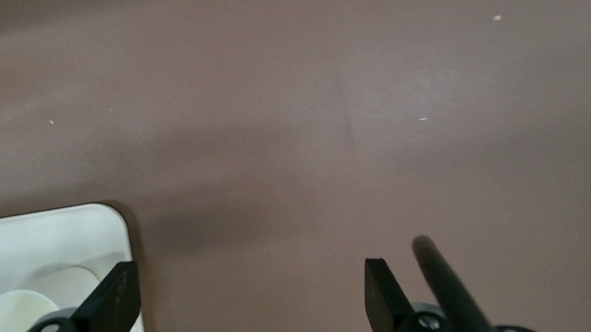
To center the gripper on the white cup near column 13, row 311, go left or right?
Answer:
left
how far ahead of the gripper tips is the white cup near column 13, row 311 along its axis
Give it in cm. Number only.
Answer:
15.0
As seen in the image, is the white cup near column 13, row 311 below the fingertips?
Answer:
yes
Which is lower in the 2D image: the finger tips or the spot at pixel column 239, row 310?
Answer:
the spot at pixel column 239, row 310
